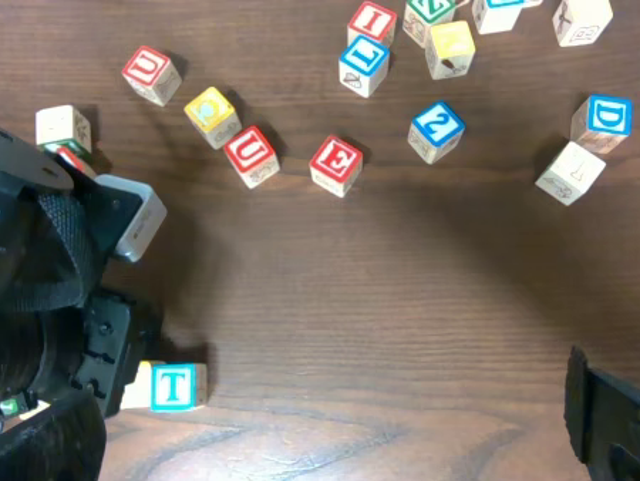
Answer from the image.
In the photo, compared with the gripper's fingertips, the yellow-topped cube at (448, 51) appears higher.
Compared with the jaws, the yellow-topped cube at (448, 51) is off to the right.
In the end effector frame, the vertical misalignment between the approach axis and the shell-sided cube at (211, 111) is 2.3 centimeters up.
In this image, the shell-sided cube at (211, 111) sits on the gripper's left.
